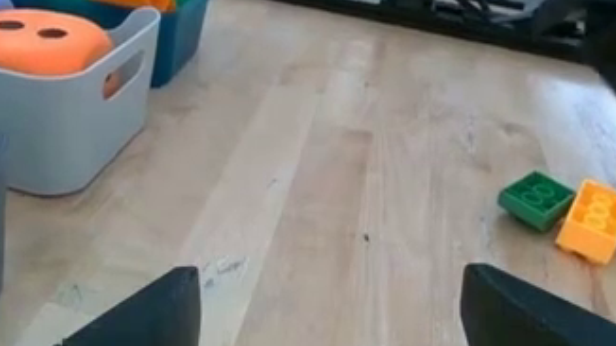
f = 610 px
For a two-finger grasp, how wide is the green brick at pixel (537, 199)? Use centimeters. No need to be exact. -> approximately 4 centimeters
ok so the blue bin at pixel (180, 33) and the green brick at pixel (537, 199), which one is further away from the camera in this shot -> the blue bin
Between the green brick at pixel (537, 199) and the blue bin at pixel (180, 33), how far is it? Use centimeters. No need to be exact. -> approximately 30 centimeters
